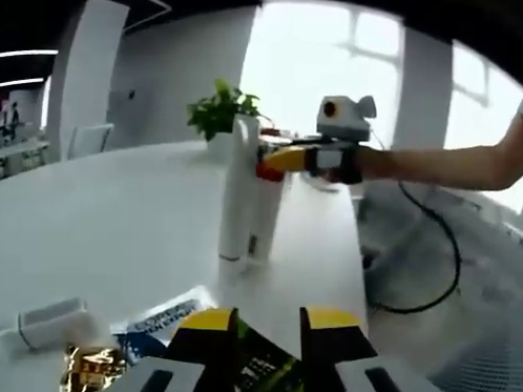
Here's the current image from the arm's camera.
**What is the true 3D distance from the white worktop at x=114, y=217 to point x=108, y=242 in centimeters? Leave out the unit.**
9.0

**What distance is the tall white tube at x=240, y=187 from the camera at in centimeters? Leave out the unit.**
21.7

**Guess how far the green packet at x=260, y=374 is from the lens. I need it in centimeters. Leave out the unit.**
13.6

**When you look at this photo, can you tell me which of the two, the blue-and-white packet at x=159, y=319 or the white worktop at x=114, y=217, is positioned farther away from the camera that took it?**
white worktop

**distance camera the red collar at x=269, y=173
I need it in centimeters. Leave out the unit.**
25.2

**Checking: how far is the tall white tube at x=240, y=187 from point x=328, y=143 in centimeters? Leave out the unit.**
15.4

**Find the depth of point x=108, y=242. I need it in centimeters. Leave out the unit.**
27.3

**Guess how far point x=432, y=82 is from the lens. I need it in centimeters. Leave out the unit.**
169.8

